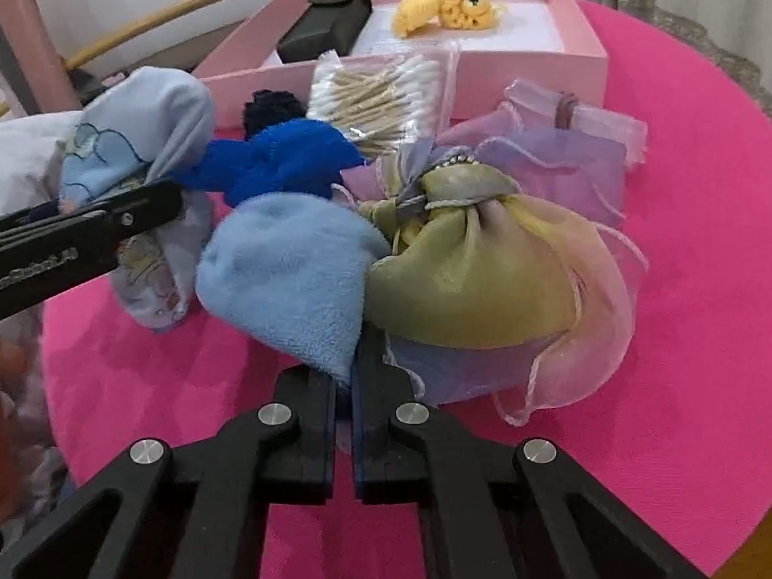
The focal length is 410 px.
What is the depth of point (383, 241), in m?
0.12
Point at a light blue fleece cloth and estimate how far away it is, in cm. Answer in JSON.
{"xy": [284, 281], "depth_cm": 10.3}
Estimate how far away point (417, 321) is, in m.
0.10
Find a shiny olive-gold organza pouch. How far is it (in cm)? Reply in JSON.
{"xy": [463, 274], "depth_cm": 10.2}
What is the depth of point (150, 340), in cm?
19.1
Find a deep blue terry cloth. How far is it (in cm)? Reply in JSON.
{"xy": [277, 165], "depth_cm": 17.5}
